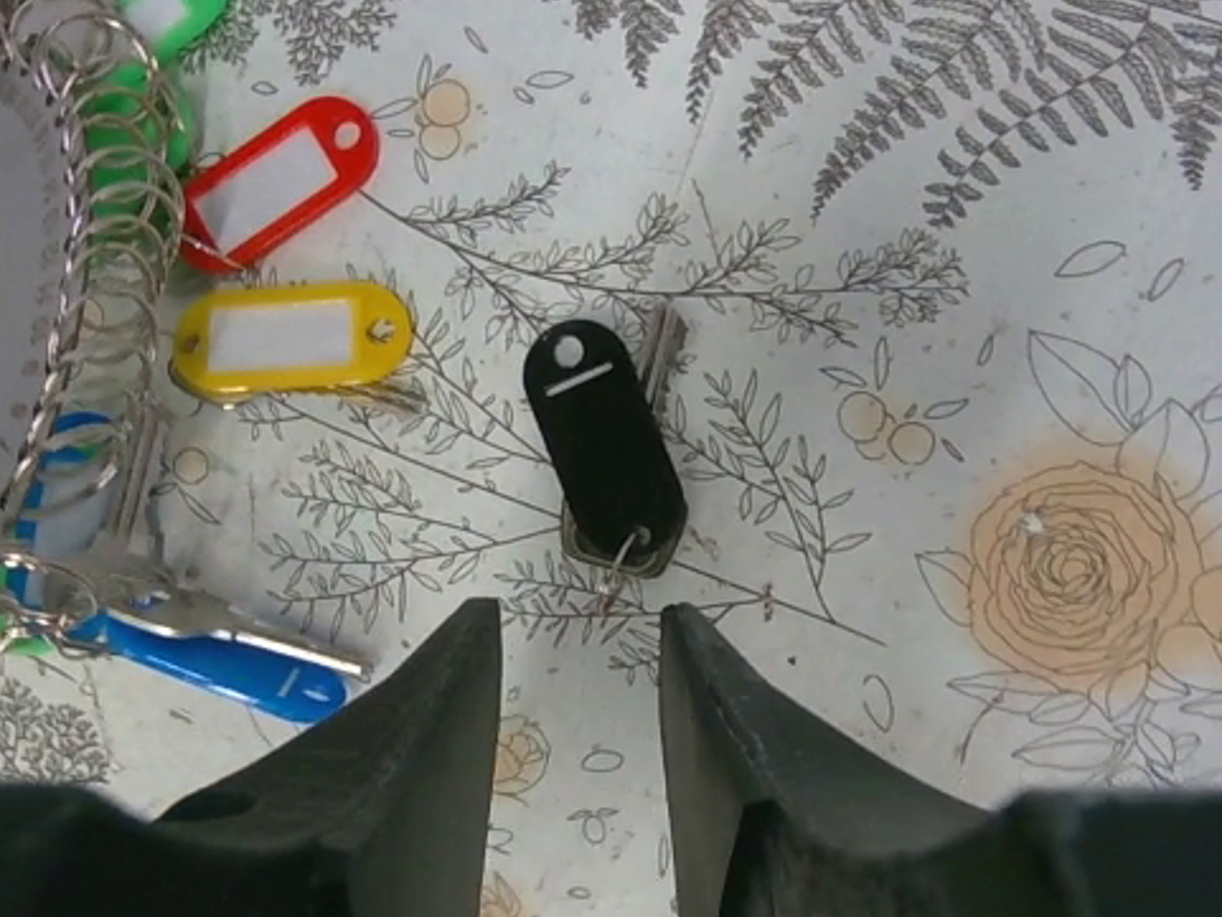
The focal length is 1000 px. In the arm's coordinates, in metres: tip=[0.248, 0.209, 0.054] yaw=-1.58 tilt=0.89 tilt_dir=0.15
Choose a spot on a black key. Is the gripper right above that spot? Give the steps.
Black key: at (605, 435)
Spot straight below the gripper: (628, 599)
Error right in the picture ≈ -0.003 m
Error up in the picture ≈ 0.032 m
Picture right, in the arm's axes = (cos(yaw), sin(yaw)) = (cos(-1.58), sin(-1.58)) = (-0.009, -1.000)
Picture up, in the arm's axes = (-sin(yaw), cos(yaw)) = (1.000, -0.009)
Move = error right · picture right + error up · picture up = -0.003 · (-0.009, -1.000) + 0.032 · (1.000, -0.009) = (0.032, 0.003) m
Goal = tip + move = (0.248, 0.209) + (0.032, 0.003) = (0.280, 0.212) m
Length of the move = √(0.032² + 0.003²) = 0.032 m
Lined up (within 0.02 m)? 0.032 ≥ 0.02, so no
